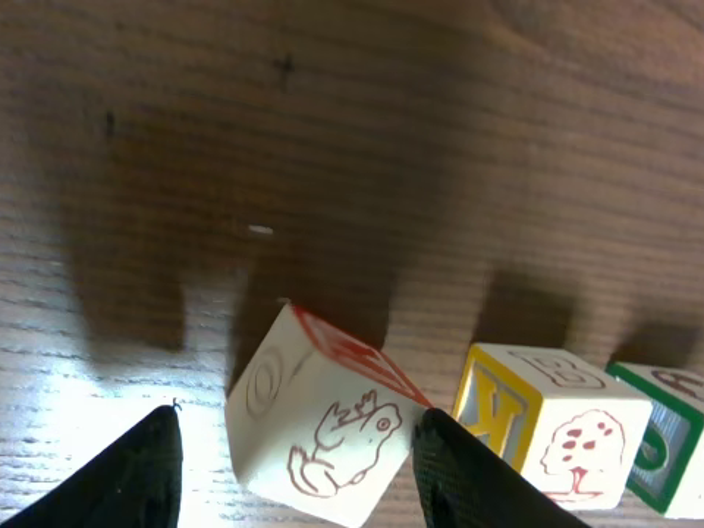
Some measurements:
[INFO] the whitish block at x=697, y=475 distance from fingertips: 4.1 inches
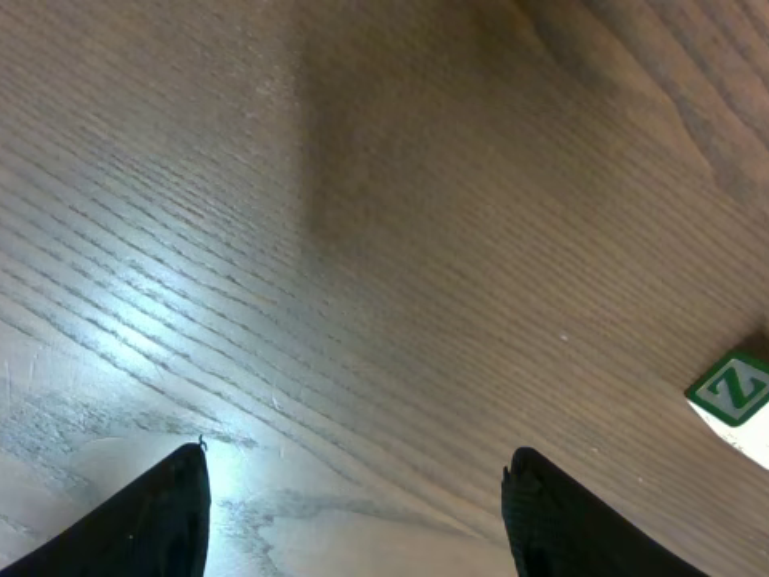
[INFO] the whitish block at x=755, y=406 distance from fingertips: 7.6 inches
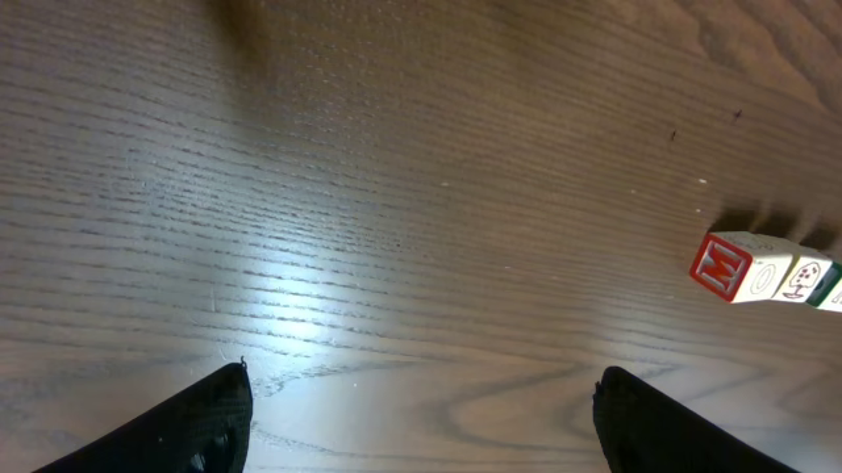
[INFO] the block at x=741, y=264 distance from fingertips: 8.4 inches
